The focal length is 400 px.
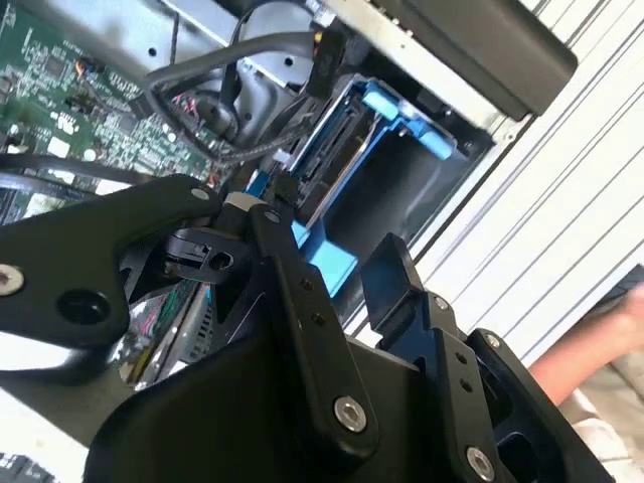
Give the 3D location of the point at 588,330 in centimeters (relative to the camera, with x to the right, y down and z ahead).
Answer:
(38.0, 12.8, 56.0)

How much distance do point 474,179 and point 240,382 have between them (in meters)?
0.15

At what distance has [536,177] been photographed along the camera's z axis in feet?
1.17

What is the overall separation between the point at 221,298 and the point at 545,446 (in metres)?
0.09

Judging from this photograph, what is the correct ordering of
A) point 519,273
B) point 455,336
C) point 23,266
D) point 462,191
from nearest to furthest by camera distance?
1. point 23,266
2. point 455,336
3. point 462,191
4. point 519,273

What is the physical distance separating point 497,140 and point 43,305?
0.568ft

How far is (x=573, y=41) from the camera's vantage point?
0.32 metres

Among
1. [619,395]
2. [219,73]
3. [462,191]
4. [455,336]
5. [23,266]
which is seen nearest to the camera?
[23,266]

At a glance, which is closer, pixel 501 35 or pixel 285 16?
pixel 501 35

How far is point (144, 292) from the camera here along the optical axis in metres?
0.09

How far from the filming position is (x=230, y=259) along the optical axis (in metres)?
0.11

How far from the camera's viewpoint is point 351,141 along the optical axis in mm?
187

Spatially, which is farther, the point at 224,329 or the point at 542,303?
the point at 542,303

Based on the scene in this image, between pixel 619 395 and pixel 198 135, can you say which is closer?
pixel 198 135

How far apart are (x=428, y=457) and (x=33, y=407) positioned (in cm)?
6.4

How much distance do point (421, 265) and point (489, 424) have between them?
0.31 meters

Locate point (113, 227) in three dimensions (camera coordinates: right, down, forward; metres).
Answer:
(-0.041, -0.003, 0.079)

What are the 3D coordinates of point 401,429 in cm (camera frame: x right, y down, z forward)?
(1.5, 3.6, 7.5)

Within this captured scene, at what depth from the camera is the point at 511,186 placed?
358 mm

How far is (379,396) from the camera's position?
0.261 feet

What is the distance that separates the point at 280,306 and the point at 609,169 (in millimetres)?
392

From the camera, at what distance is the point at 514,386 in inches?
3.95

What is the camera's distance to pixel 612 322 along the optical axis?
1.794 feet
